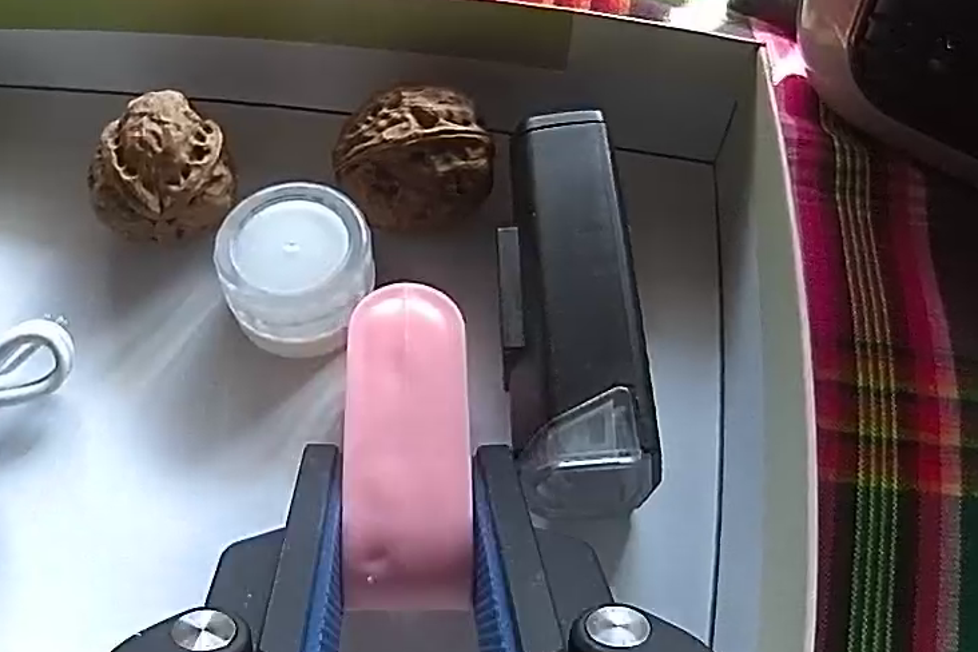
[INFO] the pink case at pixel 406,384 breadth: 0.7 inches
[INFO] longest extent of the pink case at pixel 406,384: 1.9 inches
